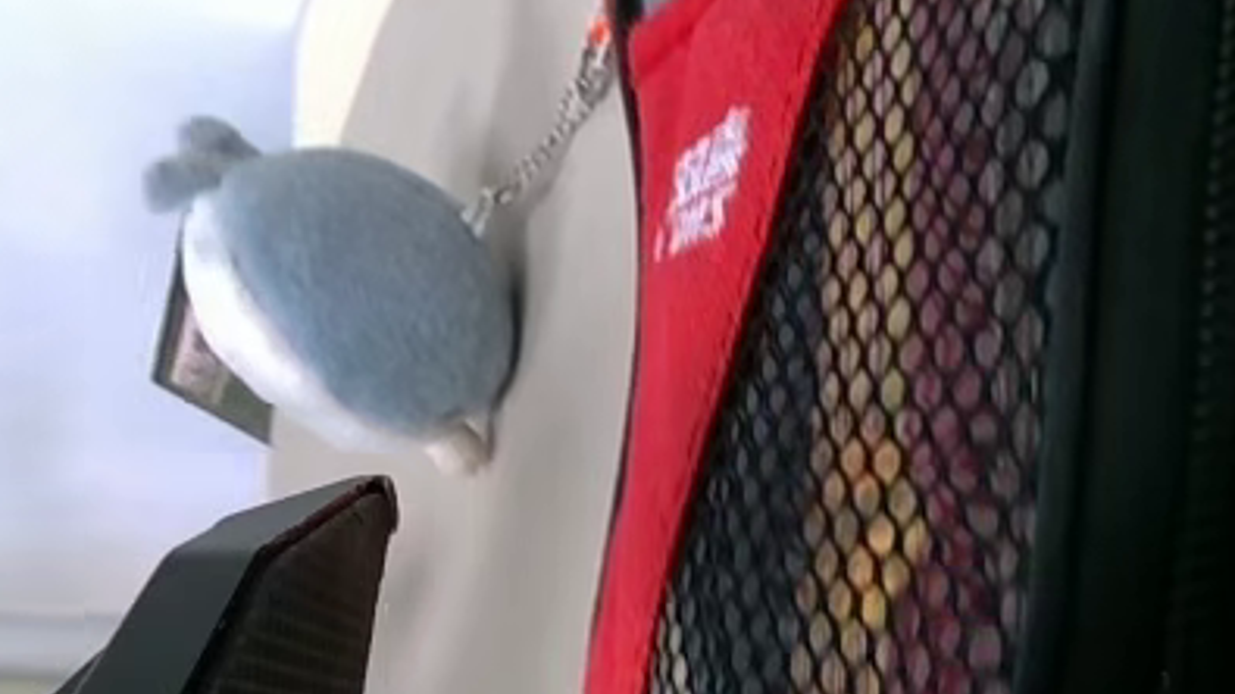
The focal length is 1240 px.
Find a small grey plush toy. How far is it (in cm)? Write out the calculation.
Position in the image: (348, 292)
Edge pixels: (183, 261), (515, 337)
Size in pixels = sqrt((515 - 183)^2 + (337 - 261)^2) = 341 px
Real size ≈ 7.6 cm
Distance from the camera = focal length * real size / size in pixels = 1240 * 7.6 / 341 = 27.6 cm
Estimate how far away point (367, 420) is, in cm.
28.0
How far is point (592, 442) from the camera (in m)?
0.25
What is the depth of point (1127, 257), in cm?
8.5
